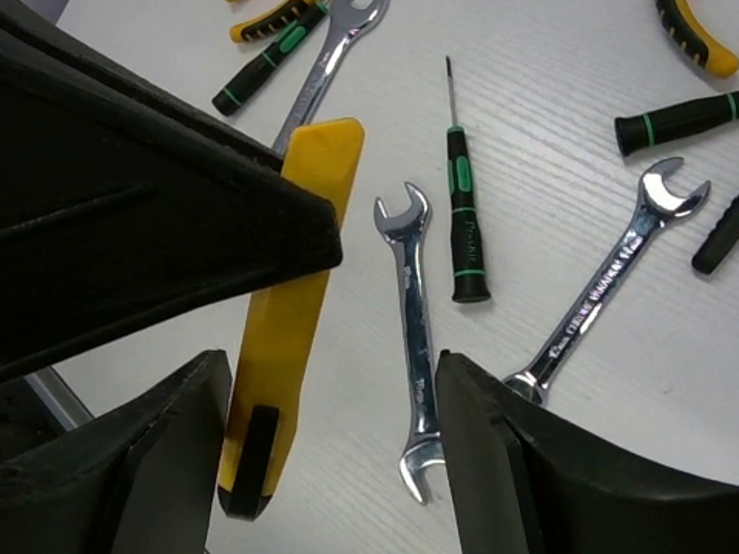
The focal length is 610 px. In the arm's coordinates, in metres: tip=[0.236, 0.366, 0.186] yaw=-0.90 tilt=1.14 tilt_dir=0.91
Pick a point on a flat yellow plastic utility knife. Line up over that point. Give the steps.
Flat yellow plastic utility knife: at (295, 287)
Spot straight below the gripper: (329, 365)
Gap right in the picture ≈ 0.008 m (as if seen from straight overhead; perspective puts the point's pixel left of the landing spot)
Gap up in the picture ≈ 0.013 m
Picture right, in the arm's axes = (cos(yaw), sin(yaw)) = (cos(-0.90), sin(-0.90)) = (0.622, -0.783)
Picture up, in the arm's axes = (-sin(yaw), cos(yaw)) = (0.783, 0.622)
Move = gap right × picture right + gap up × picture up = 0.008 × (0.622, -0.783) + 0.013 × (0.783, 0.622) = (0.015, 0.002) m
New position = tip + move = (0.236, 0.366) + (0.015, 0.002) = (0.251, 0.368) m
Length of the move = √(0.015² + 0.002²) = 0.015 m
Already lined up (within 0.02 m)? 0.015 < 0.02, so yes
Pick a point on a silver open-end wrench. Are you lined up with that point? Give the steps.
Silver open-end wrench: at (414, 338)
Spot straight below the gripper: (329, 365)
Gap right in the picture ≈ -0.040 m (as if seen from straight overhead; perspective puts the point's pixel right of the landing spot)
Gap up in the picture ≈ 0.030 m
Picture right, in the arm's axes = (cos(yaw), sin(yaw)) = (cos(-0.90), sin(-0.90)) = (0.622, -0.783)
Picture up, in the arm's axes = (-sin(yaw), cos(yaw)) = (0.783, 0.622)
Move = gap right × picture right + gap up × picture up = -0.040 × (0.622, -0.783) + 0.030 × (0.783, 0.622) = (-0.001, 0.050) m
New position = tip + move = (0.236, 0.366) + (-0.001, 0.050) = (0.235, 0.416) m
Length of the move = √((-0.001)² + 0.050²) = 0.050 m
Lined up (within 0.02 m)? 0.050 ≥ 0.02, so no
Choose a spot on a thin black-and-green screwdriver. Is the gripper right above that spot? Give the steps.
Thin black-and-green screwdriver: at (458, 196)
Spot straight below the gripper: (329, 365)
Gap right in the picture ≈ -0.010 m (as if seen from straight overhead; perspective puts the point's pixel right of the landing spot)
Gap up in the picture ≈ 0.102 m
Picture right, in the arm's axes = (cos(yaw), sin(yaw)) = (cos(-0.90), sin(-0.90)) = (0.622, -0.783)
Picture up, in the arm's axes = (-sin(yaw), cos(yaw)) = (0.783, 0.622)
Move = gap right × picture right + gap up × picture up = -0.010 × (0.622, -0.783) + 0.102 × (0.783, 0.622) = (0.074, 0.071) m
New position = tip + move = (0.236, 0.366) + (0.074, 0.071) = (0.310, 0.437) m
Length of the move = √(0.074² + 0.071²) = 0.103 m
Lined up (within 0.02 m)? 0.103 ≥ 0.02, so no
